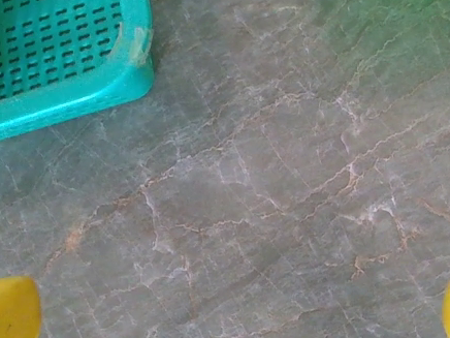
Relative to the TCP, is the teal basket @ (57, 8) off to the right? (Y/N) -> N
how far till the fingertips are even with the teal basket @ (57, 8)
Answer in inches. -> The approach-axis offset between the TCP and the teal basket @ (57, 8) is 10.2 inches.
